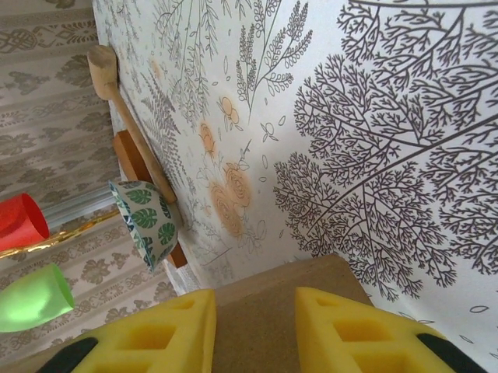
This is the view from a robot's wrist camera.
Operator: Euclidean distance, fingertips → the wooden handle near column 156, row 171 (centimetres)?
Robot: 27.3 cm
